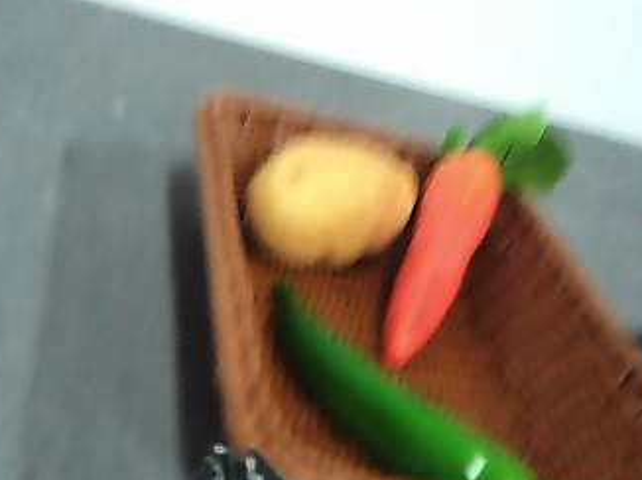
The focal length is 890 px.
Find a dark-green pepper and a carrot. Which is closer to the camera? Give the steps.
Dark-green pepper: at (408, 435), depth ≈ 33.9 cm
Carrot: at (465, 181), depth ≈ 47.8 cm
Compare the depths: 33.9 < 47.8
Closer to the camera: dark-green pepper
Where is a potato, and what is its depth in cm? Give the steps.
Position in the image: (329, 199)
Edges: (246, 195), (414, 203)
Size in the image = √((414 - 246)² + (203 - 195)²) = 168 px
Physical size ≈ 8.9 cm
Depth = focal length · physical size / size in the image = 890 · 8.9 / 168 = 47.1 cm
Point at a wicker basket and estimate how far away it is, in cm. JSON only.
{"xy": [530, 357], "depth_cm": 43.2}
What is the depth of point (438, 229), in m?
0.460
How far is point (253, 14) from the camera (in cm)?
76.8
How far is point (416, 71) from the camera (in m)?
0.819
